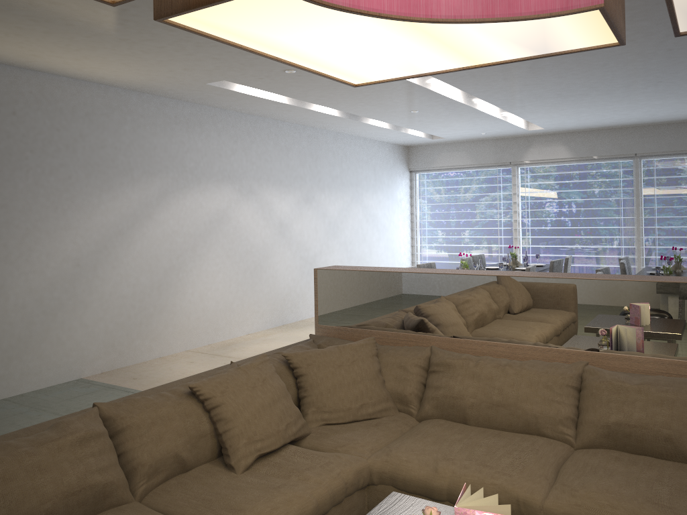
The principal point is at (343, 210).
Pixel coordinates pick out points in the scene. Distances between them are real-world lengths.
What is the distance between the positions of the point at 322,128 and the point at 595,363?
5819 mm

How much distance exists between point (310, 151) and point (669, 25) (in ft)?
15.5

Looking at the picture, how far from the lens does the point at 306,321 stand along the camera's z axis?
293 inches

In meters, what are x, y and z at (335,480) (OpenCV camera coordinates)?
(-0.03, 0.95, 2.09)

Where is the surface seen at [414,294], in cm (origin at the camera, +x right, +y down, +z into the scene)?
(37, 43, 307)

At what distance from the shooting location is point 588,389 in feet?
7.74

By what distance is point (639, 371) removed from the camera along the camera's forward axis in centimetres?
251

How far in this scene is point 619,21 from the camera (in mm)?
1995

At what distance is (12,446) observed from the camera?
1712 millimetres

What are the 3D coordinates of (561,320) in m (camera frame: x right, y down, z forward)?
(0.99, 0.50, 2.68)

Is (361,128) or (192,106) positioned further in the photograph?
(361,128)

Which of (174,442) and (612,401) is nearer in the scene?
(174,442)

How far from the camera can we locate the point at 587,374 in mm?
2422

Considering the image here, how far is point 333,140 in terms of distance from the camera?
826 cm

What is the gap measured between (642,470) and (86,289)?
14.3ft

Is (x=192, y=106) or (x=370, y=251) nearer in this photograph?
(x=192, y=106)

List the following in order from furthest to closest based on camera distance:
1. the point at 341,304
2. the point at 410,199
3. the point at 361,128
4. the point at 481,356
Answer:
the point at 410,199, the point at 361,128, the point at 341,304, the point at 481,356

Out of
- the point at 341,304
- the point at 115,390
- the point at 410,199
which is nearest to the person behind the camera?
the point at 341,304

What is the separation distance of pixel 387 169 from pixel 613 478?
776cm

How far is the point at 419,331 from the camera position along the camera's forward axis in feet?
10.0

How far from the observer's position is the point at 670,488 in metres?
1.94

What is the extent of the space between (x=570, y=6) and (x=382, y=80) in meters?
1.00

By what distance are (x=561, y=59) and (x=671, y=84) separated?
174cm
